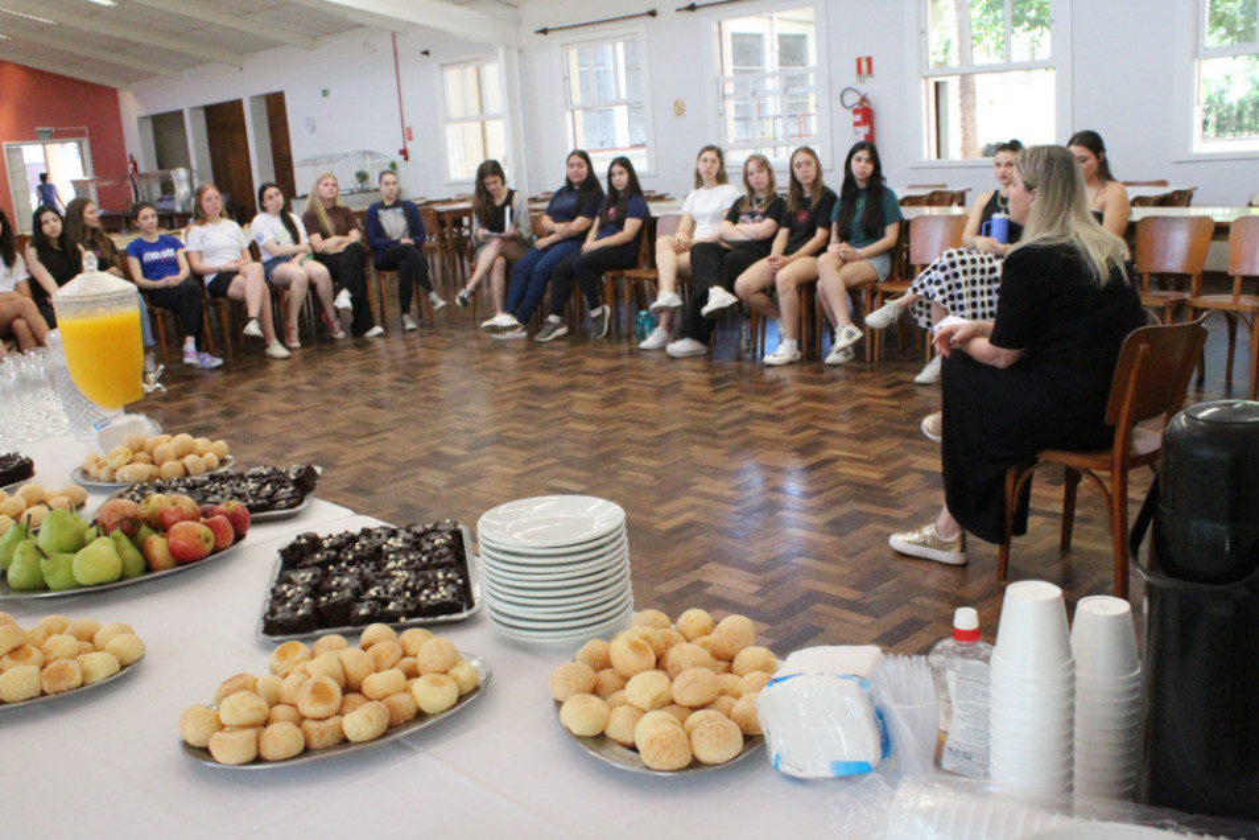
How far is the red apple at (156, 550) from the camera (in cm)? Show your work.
Opposite edges: (152, 534), (164, 570)
Real span ≈ 5.9 cm
Span in pixels = √((164 − 152)² + (570 − 534)²) = 38 px
Focal length ≈ 1120 px
Distance = focal length × real span ÷ span in pixels = 1120 × 5.9 ÷ 38 = 173.9 cm
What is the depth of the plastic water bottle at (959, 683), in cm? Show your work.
Opposite edges: (961, 607), (957, 774)
Real span ≈ 15.7 cm
Span in pixels = √((961 − 957)² + (774 − 607)²) = 167 px
Distance = focal length × real span ÷ span in pixels = 1120 × 15.7 ÷ 167 = 105.3 cm
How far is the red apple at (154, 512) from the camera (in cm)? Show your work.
Opposite edges: (155, 493), (155, 529)
Real span ≈ 5.9 cm
Span in pixels = 529 − 493 = 36 px
Distance = focal length × real span ÷ span in pixels = 1120 × 5.9 ÷ 36 = 183.6 cm
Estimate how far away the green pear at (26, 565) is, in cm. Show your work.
Opposite edges: (26, 539), (26, 590)
Real span ≈ 7.6 cm
Span in pixels = 590 − 539 = 51 px
Distance = focal length × real span ÷ span in pixels = 1120 × 7.6 ÷ 51 = 166.9 cm
